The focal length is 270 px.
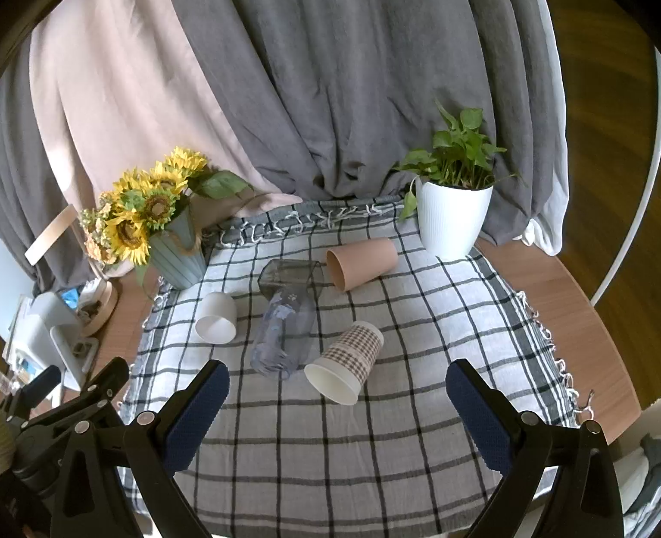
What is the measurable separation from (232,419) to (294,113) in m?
0.523

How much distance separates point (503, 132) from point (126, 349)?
2.805ft

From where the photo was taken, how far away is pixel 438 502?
0.189 meters

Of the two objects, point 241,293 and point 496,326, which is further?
point 241,293

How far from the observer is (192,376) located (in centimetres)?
35.7

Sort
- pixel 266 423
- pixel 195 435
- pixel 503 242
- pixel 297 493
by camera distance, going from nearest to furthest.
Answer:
pixel 195 435, pixel 297 493, pixel 266 423, pixel 503 242

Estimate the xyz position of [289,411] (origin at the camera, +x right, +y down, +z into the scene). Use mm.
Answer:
(-54, 183, 305)

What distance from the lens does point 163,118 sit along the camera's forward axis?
407 millimetres

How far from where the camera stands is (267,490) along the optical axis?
0.226 metres

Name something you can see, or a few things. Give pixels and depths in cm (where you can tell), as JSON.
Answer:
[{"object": "checked paper cup", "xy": [346, 362], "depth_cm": 28.1}, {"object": "white plant pot", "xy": [454, 222], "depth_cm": 40.4}, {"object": "white cup", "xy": [217, 319], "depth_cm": 37.0}, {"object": "sunflower vase", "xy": [178, 256], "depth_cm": 46.3}, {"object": "clear plastic cup", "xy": [284, 338]}, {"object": "dark glass tumbler", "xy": [290, 276]}]

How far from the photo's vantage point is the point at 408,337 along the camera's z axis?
1.195 feet

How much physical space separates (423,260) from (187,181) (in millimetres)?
446

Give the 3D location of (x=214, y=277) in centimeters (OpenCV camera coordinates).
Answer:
(-24.8, 1.6, 52.9)

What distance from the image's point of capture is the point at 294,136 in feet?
1.536

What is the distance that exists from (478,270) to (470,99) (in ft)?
1.047

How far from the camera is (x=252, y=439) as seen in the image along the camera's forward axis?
279 mm

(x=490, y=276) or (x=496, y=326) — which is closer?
(x=496, y=326)

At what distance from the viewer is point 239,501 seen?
21.4 centimetres
